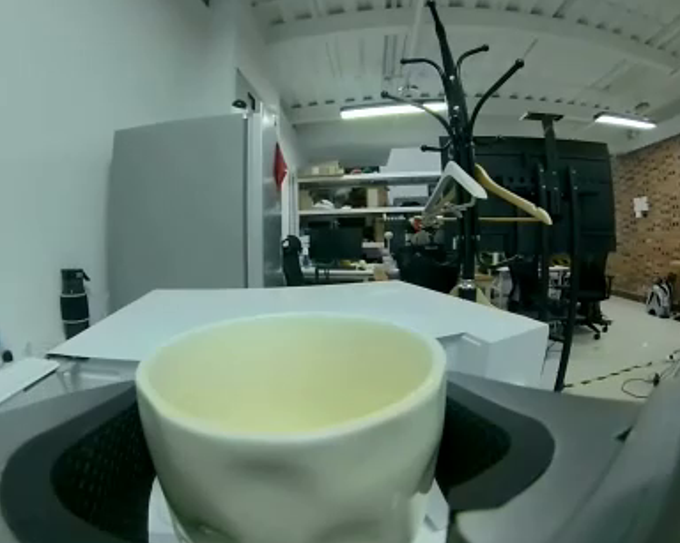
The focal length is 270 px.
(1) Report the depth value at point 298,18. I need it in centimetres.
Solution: Roughly 163.9 centimetres
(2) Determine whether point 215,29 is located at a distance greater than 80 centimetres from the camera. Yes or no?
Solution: Yes
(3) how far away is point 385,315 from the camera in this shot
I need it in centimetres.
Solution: Roughly 28.5 centimetres
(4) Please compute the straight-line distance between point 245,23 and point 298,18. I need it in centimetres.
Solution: Roughly 61.8 centimetres
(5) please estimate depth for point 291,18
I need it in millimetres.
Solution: Roughly 1629 millimetres
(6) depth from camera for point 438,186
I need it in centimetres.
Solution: Roughly 74.0 centimetres
